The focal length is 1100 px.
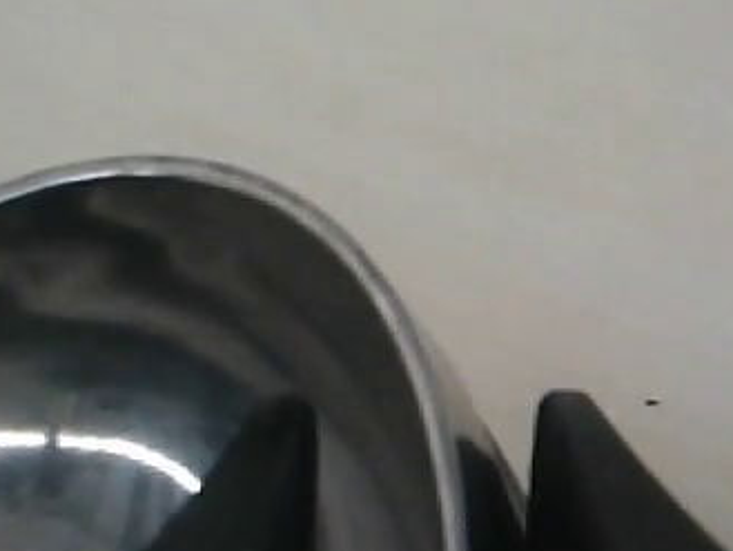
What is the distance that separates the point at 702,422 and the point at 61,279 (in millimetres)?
131

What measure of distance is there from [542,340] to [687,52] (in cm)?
7.8

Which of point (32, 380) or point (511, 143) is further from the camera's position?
point (511, 143)

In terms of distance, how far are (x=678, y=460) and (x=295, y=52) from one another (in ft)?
0.43

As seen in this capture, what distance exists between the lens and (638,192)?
23.8cm

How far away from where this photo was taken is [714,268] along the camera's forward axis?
22.8 centimetres

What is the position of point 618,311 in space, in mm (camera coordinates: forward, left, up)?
(228, -53, -7)

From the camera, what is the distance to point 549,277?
0.23 meters

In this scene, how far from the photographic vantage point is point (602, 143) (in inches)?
9.59

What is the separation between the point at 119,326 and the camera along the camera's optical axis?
0.15m

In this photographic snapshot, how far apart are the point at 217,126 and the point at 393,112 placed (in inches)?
1.66

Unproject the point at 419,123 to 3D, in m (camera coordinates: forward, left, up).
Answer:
(0.253, -0.012, 0.035)

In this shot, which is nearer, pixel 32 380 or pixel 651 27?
pixel 32 380

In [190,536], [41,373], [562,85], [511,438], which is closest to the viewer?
[190,536]

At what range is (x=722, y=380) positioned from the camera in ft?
0.72

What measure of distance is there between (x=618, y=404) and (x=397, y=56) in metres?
0.10

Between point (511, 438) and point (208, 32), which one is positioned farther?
point (208, 32)

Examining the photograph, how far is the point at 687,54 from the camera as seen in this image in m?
0.25

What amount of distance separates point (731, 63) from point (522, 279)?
2.83 inches

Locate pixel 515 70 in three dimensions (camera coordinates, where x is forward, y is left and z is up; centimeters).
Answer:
(25.5, -3.5, 4.8)

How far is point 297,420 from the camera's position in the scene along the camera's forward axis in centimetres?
11.2

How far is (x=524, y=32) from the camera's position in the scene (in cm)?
25.8

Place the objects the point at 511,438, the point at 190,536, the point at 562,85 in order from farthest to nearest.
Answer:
the point at 562,85 > the point at 511,438 > the point at 190,536
